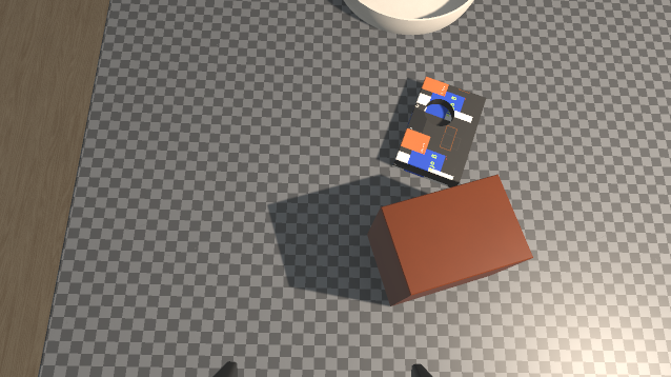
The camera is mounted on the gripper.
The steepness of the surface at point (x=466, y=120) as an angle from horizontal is 0°.
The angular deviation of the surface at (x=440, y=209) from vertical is 90°.
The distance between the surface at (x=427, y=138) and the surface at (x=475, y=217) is 0.102 m.
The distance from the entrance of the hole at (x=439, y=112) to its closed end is 0.009 m.
